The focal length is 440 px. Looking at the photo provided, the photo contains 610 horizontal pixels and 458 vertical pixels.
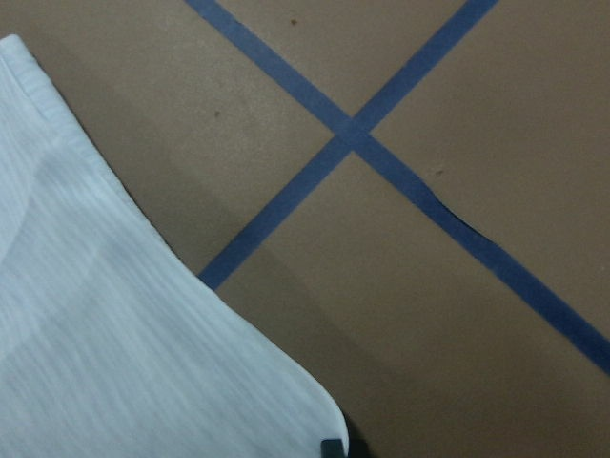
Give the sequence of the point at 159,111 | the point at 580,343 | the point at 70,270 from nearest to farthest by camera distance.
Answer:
the point at 580,343 < the point at 70,270 < the point at 159,111

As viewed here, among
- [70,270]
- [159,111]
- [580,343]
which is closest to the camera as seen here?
[580,343]

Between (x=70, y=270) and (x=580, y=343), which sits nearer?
(x=580, y=343)

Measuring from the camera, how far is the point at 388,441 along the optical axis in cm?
16.5

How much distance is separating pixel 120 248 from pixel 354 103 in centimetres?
11.7

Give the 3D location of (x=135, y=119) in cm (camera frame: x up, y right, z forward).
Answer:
(5.0, -7.9, 20.5)

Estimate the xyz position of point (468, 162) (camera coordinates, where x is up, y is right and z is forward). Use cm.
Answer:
(2.7, 6.7, 18.1)

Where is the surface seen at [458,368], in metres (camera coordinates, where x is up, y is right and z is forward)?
(-0.053, 0.058, 0.167)

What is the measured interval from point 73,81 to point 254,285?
13.6 centimetres

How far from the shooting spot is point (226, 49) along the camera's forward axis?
0.207 meters

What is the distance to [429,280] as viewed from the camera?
0.174m

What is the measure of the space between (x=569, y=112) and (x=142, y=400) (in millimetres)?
209

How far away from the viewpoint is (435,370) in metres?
0.168

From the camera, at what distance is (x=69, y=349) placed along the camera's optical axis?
18.3 cm

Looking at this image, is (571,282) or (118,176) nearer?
(571,282)

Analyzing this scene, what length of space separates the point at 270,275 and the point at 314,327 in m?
0.028

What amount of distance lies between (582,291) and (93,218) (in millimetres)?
196

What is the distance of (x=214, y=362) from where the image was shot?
17.5 cm

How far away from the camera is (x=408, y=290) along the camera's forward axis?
17.5 centimetres

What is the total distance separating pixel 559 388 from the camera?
0.526 ft

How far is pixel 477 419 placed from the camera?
16.2cm

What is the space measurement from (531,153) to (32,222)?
0.703 feet
